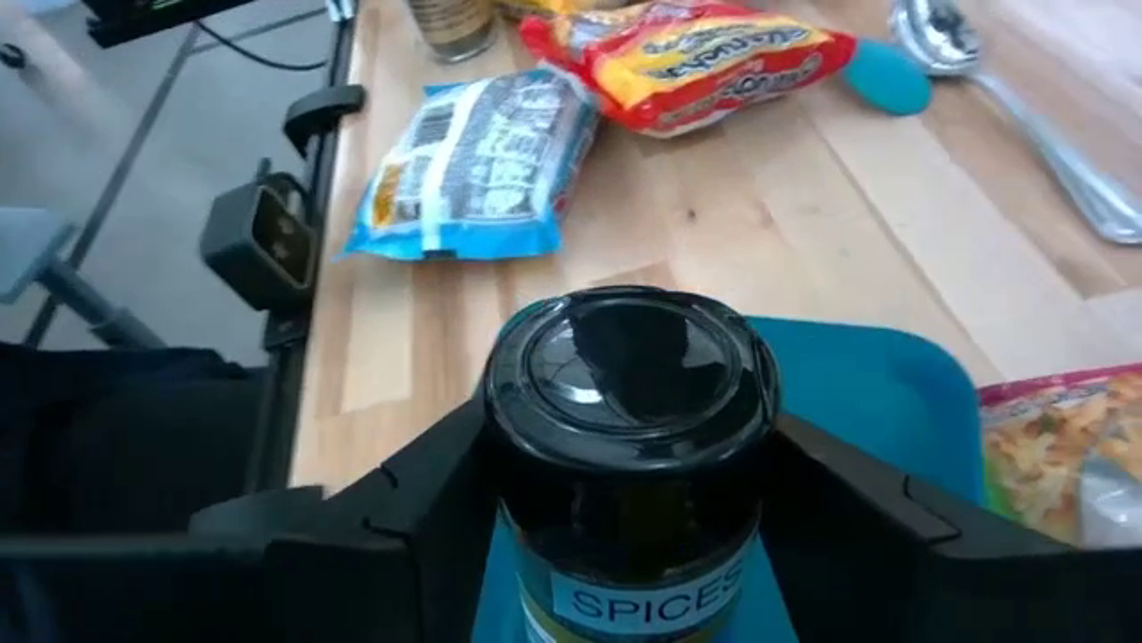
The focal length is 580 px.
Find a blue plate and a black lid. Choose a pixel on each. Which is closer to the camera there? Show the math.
Blue plate: at (875, 383), depth ≈ 15.8 cm
Black lid: at (632, 372), depth ≈ 8.5 cm
Depths: 8.5 < 15.8
Closer to the camera: black lid
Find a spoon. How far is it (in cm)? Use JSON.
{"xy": [934, 33], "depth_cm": 29.7}
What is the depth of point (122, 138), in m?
2.32
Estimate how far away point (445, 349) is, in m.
0.27
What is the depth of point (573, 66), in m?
0.29
